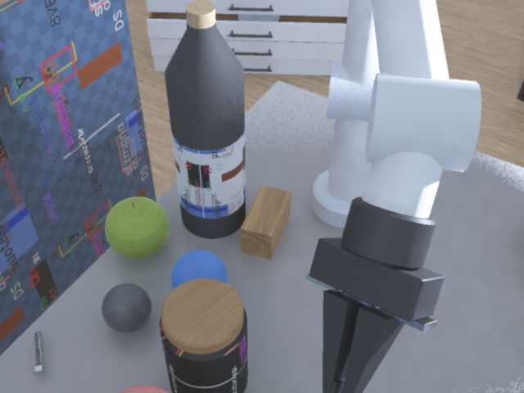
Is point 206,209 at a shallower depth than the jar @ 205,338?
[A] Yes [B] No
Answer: B
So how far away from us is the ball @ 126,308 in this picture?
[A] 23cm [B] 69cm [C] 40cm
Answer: B
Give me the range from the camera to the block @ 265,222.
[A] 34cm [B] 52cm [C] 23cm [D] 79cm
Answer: D
